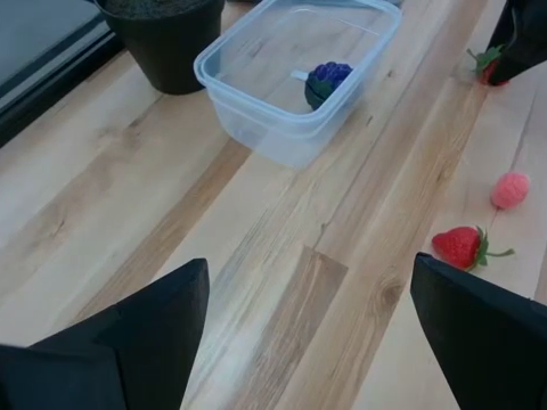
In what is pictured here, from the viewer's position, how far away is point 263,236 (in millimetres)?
311

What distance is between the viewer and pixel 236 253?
0.30 m

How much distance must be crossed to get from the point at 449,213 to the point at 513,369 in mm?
275

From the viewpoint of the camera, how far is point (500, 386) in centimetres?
6.9

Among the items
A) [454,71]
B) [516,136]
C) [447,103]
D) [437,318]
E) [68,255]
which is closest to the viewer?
[437,318]

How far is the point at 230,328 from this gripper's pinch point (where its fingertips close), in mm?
182

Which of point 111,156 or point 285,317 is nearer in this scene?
point 285,317

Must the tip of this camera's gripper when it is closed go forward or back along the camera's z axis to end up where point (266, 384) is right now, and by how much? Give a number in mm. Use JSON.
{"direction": "forward", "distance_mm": 142}

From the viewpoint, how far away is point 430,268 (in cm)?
9.4

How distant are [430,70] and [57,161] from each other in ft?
1.33

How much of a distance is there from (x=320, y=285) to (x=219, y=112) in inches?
6.78

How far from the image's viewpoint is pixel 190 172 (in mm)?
348

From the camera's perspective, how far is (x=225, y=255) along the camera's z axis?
30.3 centimetres

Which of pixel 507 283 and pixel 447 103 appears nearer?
pixel 507 283

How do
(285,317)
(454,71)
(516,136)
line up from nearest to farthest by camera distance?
1. (285,317)
2. (516,136)
3. (454,71)

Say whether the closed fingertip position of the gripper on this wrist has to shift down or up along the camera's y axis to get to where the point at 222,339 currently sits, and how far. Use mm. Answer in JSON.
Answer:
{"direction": "down", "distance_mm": 78}

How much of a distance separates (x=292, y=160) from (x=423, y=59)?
8.78 inches

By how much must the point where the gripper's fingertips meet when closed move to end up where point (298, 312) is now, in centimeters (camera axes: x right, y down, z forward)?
(0.8, 6.1, 16.7)

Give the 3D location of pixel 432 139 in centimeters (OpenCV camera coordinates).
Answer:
(15.6, -6.4, 36.1)

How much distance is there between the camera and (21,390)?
0.130 ft

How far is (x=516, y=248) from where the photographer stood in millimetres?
298

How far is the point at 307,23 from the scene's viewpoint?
0.47m

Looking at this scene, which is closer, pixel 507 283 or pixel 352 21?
pixel 507 283

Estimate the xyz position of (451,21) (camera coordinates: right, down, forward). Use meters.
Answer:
(0.224, -0.231, 0.462)

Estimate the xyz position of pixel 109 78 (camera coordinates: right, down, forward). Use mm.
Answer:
(-187, -145, 421)

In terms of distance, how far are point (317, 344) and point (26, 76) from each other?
2039 mm

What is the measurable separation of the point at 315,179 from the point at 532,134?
0.732 feet
